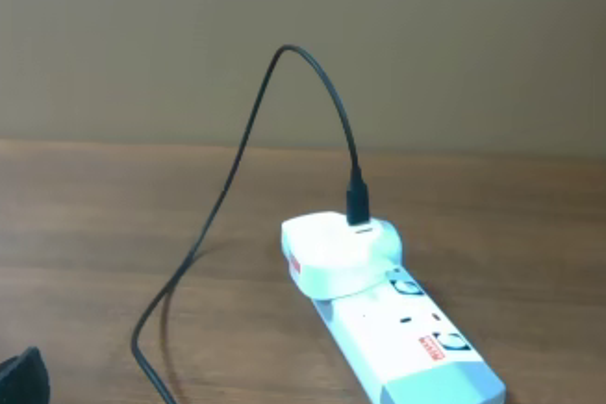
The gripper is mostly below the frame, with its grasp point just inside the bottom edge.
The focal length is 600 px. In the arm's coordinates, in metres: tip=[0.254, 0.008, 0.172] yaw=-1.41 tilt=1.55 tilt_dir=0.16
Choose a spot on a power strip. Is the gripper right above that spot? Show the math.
Power strip: at (399, 345)
Going straight down, the gripper lands: below the picture
Offset right in the picture ≈ 0.037 m
Offset up in the picture ≈ 0.191 m
Picture right, in the arm's axes = (cos(yaw), sin(yaw)) = (cos(-1.41), sin(-1.41)) = (0.160, -0.987)
Picture up, in the arm's axes = (-sin(yaw), cos(yaw)) = (0.987, 0.160)
Move = offset right × picture right + offset up × picture up = 0.037 × (0.160, -0.987) + 0.191 × (0.987, 0.160) = (0.194, -0.006) m
Target = tip + move = (0.254, 0.008) + (0.194, -0.006) = (0.448, 0.002) m
Length of the move = √(0.194² + (-0.006)²) = 0.194 m
Lined up (within 0.02 m)? 0.194 ≥ 0.02, so no
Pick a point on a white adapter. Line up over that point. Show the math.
White adapter: at (340, 252)
Going straight down, the gripper lands: below the picture
Offset right in the picture ≈ 0.002 m
Offset up in the picture ≈ 0.240 m
Picture right, in the arm's axes = (cos(yaw), sin(yaw)) = (cos(-1.41), sin(-1.41)) = (0.160, -0.987)
Picture up, in the arm's axes = (-sin(yaw), cos(yaw)) = (0.987, 0.160)
Move = offset right × picture right + offset up × picture up = 0.002 × (0.160, -0.987) + 0.240 × (0.987, 0.160) = (0.237, 0.036) m
Target = tip + move = (0.254, 0.008) + (0.237, 0.036) = (0.491, 0.044) m
Length of the move = √(0.237² + 0.036²) = 0.240 m
Lined up before the move (within 0.02 m)? 0.240 ≥ 0.02, so no
